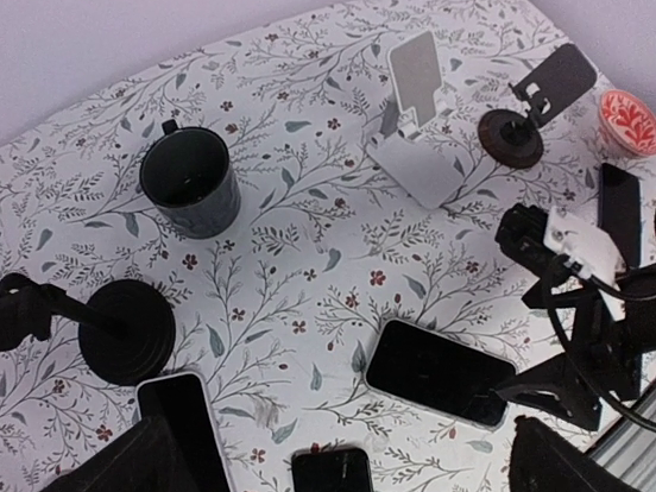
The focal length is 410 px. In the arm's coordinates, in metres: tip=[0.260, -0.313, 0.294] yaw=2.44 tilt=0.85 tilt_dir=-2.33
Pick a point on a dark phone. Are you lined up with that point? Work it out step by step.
Dark phone: pixel (422, 367)
Spot straight below the gripper: (322, 416)
Error right in the image ≈ 0.095 m
Error up in the image ≈ 0.044 m
Image right, in the arm's axes = (cos(yaw), sin(yaw)) = (cos(2.44), sin(2.44)) = (-0.764, 0.645)
Image up, in the arm's axes = (-sin(yaw), cos(yaw)) = (-0.645, -0.764)
Move = error right · image right + error up · image up = 0.095 · (-0.764, 0.645) + 0.044 · (-0.645, -0.764) = (-0.101, 0.028) m
Target = tip + move = (0.260, -0.313) + (-0.101, 0.028) = (0.159, -0.285) m
Distance to move = √((-0.101)² + 0.028²) = 0.105 m
Lined up (within 0.02 m)? 0.105 ≥ 0.02, so no
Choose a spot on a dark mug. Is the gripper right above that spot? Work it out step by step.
Dark mug: pixel (188, 177)
Spot straight below the gripper: (322, 416)
Error right in the image ≈ -0.149 m
Error up in the image ≈ 0.240 m
Image right, in the arm's axes = (cos(yaw), sin(yaw)) = (cos(2.44), sin(2.44)) = (-0.764, 0.645)
Image up, in the arm's axes = (-sin(yaw), cos(yaw)) = (-0.645, -0.764)
Move = error right · image right + error up · image up = -0.149 · (-0.764, 0.645) + 0.240 · (-0.645, -0.764) = (-0.041, -0.279) m
Target = tip + move = (0.260, -0.313) + (-0.041, -0.279) = (0.219, -0.592) m
Distance to move = √((-0.041)² + (-0.279)²) = 0.282 m
Lined up (within 0.02 m)? 0.282 ≥ 0.02, so no
